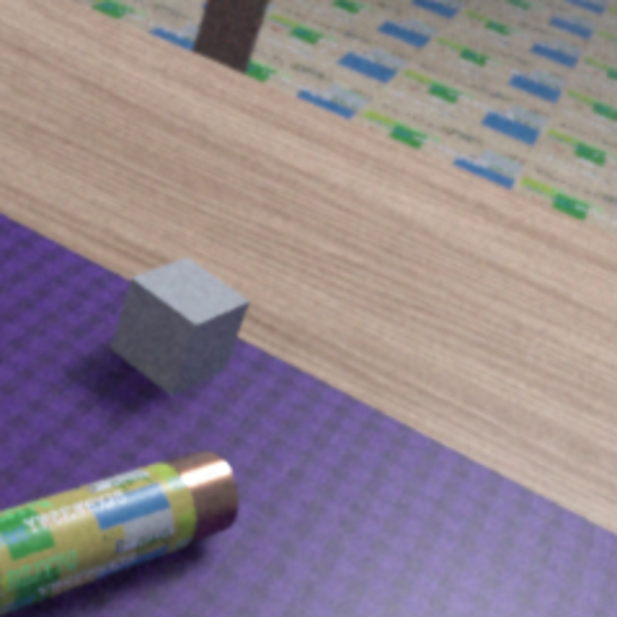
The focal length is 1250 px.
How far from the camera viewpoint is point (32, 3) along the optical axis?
590 mm

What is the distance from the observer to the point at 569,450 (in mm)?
414

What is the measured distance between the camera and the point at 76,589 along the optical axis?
0.291 m

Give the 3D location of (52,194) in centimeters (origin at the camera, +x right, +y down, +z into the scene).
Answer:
(-9.2, -4.1, 44.1)

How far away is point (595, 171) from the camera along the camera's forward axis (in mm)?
2471

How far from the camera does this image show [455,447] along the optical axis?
1.289 ft

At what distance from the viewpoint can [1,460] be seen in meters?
0.317

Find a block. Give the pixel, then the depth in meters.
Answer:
(179, 323), 0.356 meters

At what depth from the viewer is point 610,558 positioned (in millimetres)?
372

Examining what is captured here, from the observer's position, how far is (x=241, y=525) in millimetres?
329

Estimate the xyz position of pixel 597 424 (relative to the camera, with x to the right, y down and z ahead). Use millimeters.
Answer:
(96, 38, 433)

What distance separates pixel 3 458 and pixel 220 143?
0.776 ft

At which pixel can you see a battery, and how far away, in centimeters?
[89,533], 28.0 centimeters
